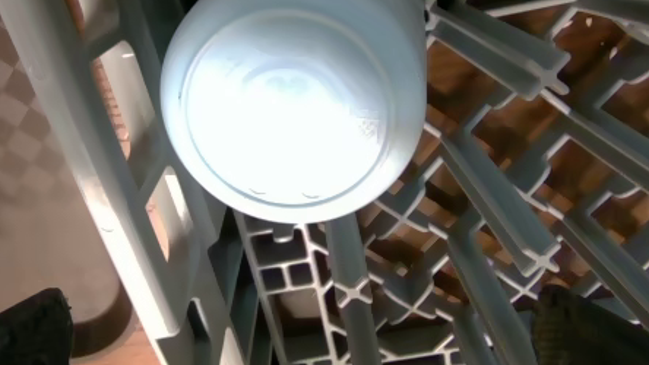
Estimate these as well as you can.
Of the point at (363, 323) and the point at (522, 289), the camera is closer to the point at (363, 323).
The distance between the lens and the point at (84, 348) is 0.258 meters.
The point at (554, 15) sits 0.182 meters from the camera.
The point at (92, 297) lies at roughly 0.247 meters from the camera.
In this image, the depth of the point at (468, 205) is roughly 0.231 meters.
